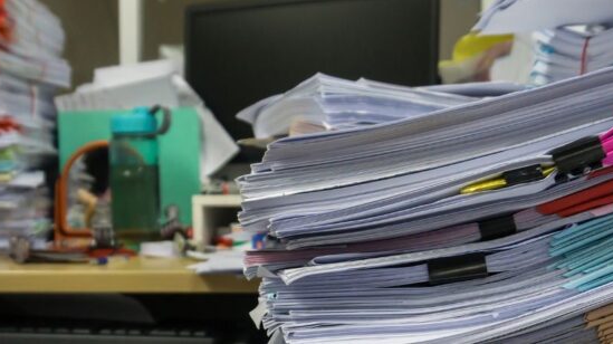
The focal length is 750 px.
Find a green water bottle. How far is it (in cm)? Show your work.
Pixel: (135, 173)
Endpoints: (133, 245), (137, 107)
Size in pixels = sqrt((137 - 133)^2 + (245 - 107)^2) = 138 px
Physical size ≈ 22.5 cm
Depth = focal length * physical size / size in pixels = 750 * 22.5 / 138 = 122.3 cm
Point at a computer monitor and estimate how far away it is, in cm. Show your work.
Pixel: (308, 43)
Endpoints: (184, 65), (436, 24)
Size in pixels = sqrt((436 - 184)^2 + (65 - 24)^2) = 255 px
Physical size ≈ 44.4 cm
Depth = focal length * physical size / size in pixels = 750 * 44.4 / 255 = 130.6 cm
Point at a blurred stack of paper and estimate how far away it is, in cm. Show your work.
Pixel: (354, 103)
Endpoints: (237, 116), (520, 87)
Size in pixels = sqrt((520 - 237)^2 + (116 - 87)^2) = 284 px
Physical size ≈ 24.4 cm
Depth = focal length * physical size / size in pixels = 750 * 24.4 / 284 = 64.4 cm
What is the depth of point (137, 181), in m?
1.223
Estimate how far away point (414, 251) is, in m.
0.591
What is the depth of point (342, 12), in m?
1.274
